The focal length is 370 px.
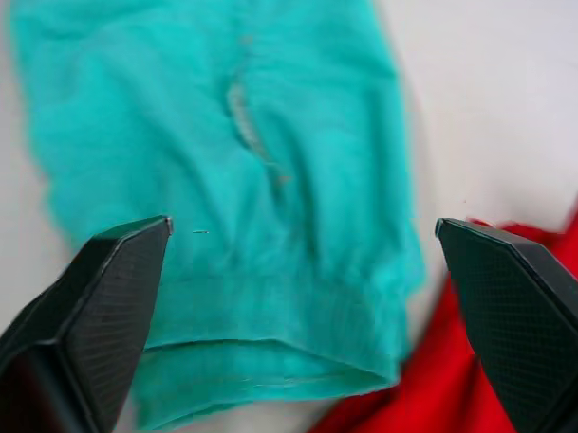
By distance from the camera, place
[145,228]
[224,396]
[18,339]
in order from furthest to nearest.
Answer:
[224,396] → [145,228] → [18,339]

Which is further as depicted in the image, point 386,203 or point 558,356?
point 386,203

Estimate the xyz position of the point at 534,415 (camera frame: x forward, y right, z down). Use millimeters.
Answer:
(65, 43, 35)

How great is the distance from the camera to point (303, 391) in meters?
0.149

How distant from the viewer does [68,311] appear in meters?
0.058

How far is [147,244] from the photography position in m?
0.083

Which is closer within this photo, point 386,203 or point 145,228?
point 145,228

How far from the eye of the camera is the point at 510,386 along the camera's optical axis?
0.072 meters

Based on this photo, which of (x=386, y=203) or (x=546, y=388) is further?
(x=386, y=203)

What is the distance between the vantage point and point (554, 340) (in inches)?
2.36

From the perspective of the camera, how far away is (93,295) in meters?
0.062

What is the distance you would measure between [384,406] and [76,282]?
0.134 metres

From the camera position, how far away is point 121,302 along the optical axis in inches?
2.78

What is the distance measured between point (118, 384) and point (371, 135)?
18.1 cm

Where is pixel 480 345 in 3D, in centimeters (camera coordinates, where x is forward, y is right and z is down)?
(8.2, 4.3, 2.9)

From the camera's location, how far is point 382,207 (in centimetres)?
18.5

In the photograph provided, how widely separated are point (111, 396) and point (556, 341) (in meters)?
0.077

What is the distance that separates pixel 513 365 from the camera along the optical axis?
2.76 inches

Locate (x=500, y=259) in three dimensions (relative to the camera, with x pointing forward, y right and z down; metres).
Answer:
(0.075, 0.042, 0.009)

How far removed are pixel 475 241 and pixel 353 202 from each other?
3.94 inches

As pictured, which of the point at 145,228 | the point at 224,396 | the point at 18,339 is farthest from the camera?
the point at 224,396

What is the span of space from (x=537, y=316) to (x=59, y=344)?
78 millimetres

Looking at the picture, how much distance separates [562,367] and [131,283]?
77 mm
